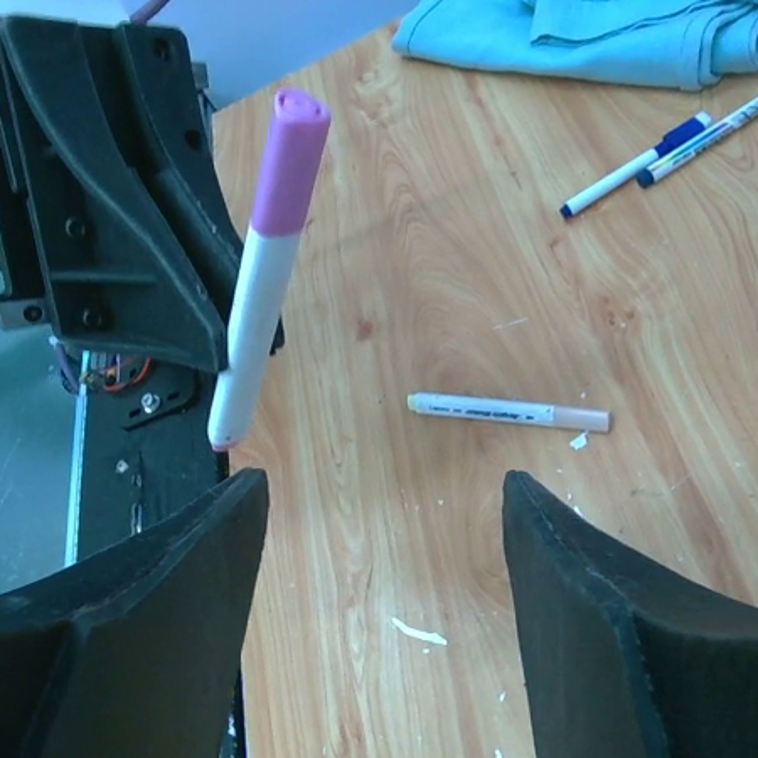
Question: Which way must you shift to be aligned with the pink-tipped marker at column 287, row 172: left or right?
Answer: Left.

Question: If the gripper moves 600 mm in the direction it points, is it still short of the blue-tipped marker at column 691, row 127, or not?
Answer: no

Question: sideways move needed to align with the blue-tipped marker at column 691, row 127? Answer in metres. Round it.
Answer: 0.19 m to the right to line up with the blue-tipped marker at column 691, row 127.

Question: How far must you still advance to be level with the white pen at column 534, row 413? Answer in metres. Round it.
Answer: It's 0.16 m.

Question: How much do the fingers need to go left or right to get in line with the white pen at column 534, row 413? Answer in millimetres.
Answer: Just about 77 mm to the right.

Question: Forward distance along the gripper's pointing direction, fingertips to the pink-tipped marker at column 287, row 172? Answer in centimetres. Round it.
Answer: About 5 cm along the axis.

